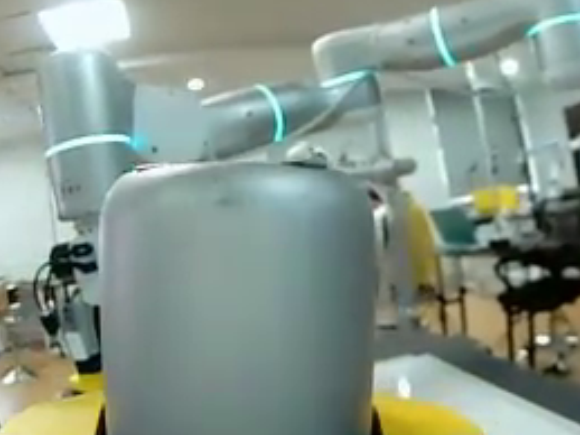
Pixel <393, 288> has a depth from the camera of 2.40 meters.
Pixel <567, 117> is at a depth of 4.98 meters.
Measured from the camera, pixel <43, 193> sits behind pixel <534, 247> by 2.41 meters.
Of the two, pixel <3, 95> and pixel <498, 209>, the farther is pixel <498, 209>.
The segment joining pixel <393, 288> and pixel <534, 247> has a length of 0.75 meters.
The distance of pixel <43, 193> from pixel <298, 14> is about 3.11 meters.
